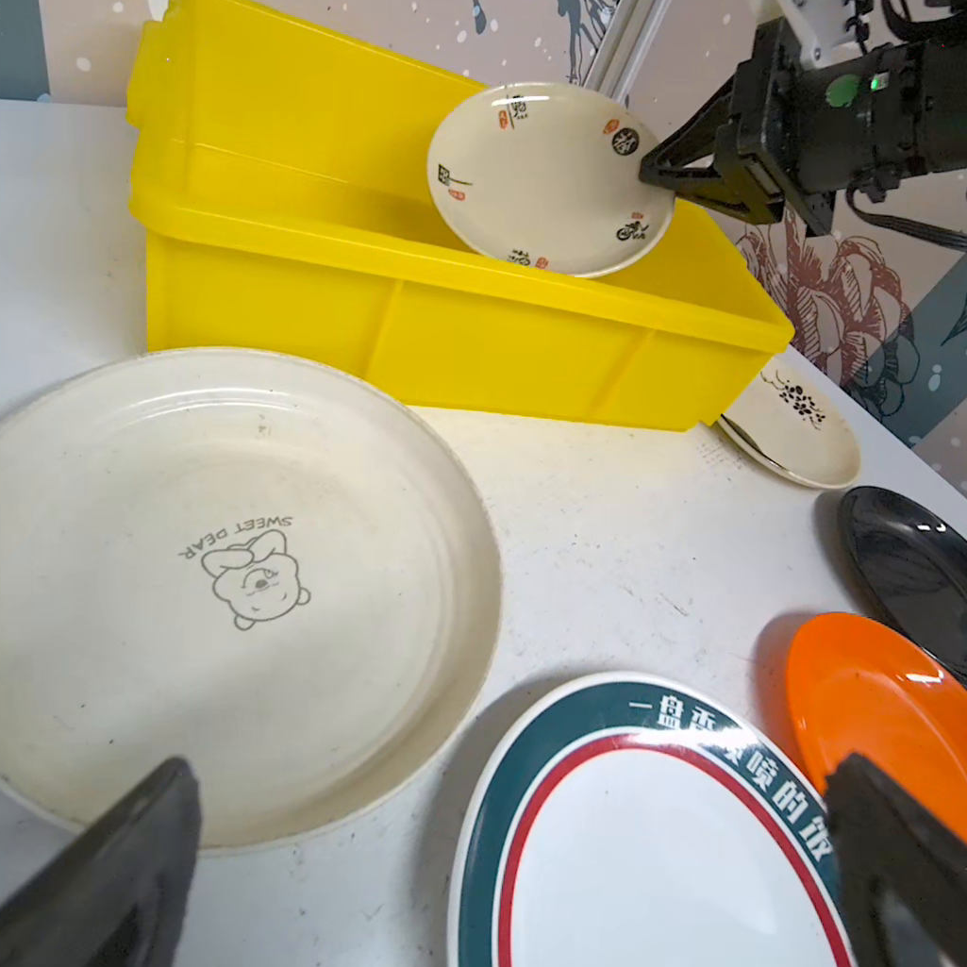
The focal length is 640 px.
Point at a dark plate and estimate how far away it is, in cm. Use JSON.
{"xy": [951, 607], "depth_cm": 43.2}
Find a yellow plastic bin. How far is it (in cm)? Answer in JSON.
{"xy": [309, 257], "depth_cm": 28.0}
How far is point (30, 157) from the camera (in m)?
0.375
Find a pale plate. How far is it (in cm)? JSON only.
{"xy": [208, 571], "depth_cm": 25.4}
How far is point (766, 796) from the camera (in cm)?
27.4
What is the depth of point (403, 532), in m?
0.307
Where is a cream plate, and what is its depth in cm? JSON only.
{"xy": [536, 155], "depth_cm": 41.7}
